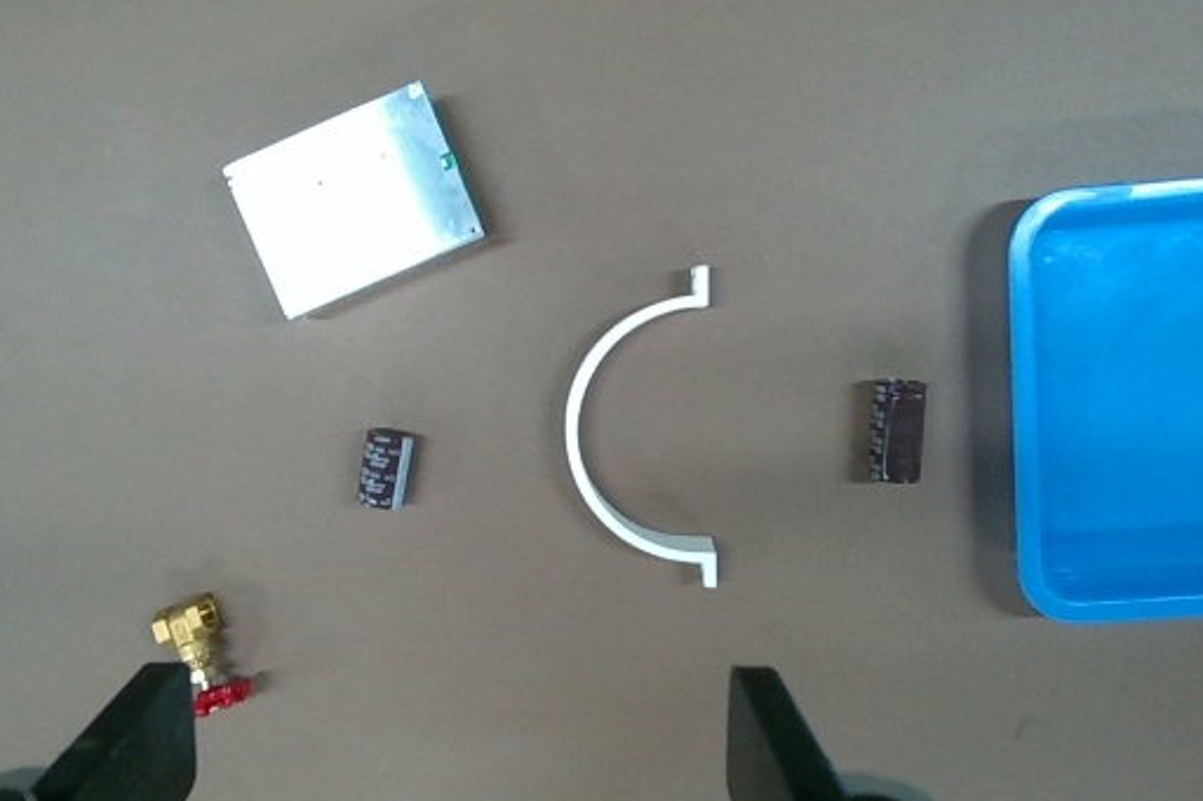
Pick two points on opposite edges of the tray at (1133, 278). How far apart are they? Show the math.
Physical span ≈ 26.0 cm
Edge pixels: (1134, 186), (1134, 618)
Span in pixels = 618 - 186 = 432 px
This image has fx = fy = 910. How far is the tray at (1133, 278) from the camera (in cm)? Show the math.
Distance from the camera = focal length × physical span / span in pixels = 910 × 26.0 / 432 = 54.8 cm
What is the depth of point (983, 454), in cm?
57.6
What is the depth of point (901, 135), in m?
0.56
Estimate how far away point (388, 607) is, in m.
0.60
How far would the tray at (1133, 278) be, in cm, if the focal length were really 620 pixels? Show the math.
Distance from the camera = focal length × physical span / span in pixels = 620 × 26.0 / 432 = 37.3 cm
